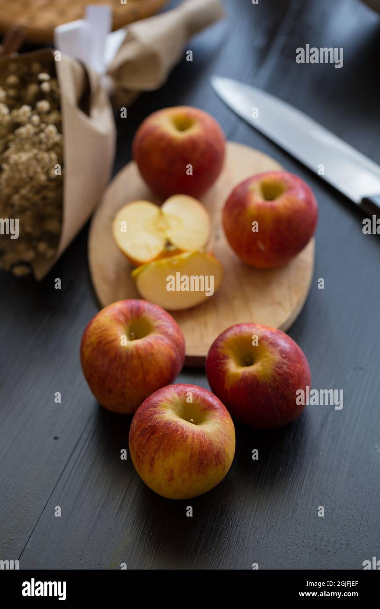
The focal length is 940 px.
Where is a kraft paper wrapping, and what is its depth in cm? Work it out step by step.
Pixel: (81, 150)
Opposite edges: (41, 278), (87, 70)
Apparent span = √((87 − 41)² + (278 − 70)²) = 213 px
True span ≈ 17.3 cm
Depth = focal length × true span ÷ apparent span = 940 × 17.3 ÷ 213 = 76.3 cm
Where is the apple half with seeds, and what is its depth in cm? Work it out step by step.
Pixel: (161, 229)
Opposite edges: (113, 236), (209, 220)
Apparent span = √((209 − 113)² + (236 − 220)²) = 97 px
True span ≈ 7.6 cm
Depth = focal length × true span ÷ apparent span = 940 × 7.6 ÷ 97 = 73.6 cm
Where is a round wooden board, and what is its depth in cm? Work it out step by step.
Pixel: (238, 277)
Opposite edges: (95, 215), (302, 302)
Apparent span = √((302 − 95)² + (302 − 215)²) = 225 px
True span ≈ 17.7 cm
Depth = focal length × true span ÷ apparent span = 940 × 17.7 ÷ 225 = 73.9 cm
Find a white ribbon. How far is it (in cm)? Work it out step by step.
Pixel: (91, 39)
Opposite edges: (58, 26), (118, 50)
Apparent span = √((118 − 58)² + (50 − 26)²) = 65 px
True span ≈ 5.7 cm
Depth = focal length × true span ÷ apparent span = 940 × 5.7 ÷ 65 = 82.4 cm
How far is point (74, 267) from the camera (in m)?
0.762
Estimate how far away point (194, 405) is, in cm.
61.3
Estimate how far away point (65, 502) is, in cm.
63.6
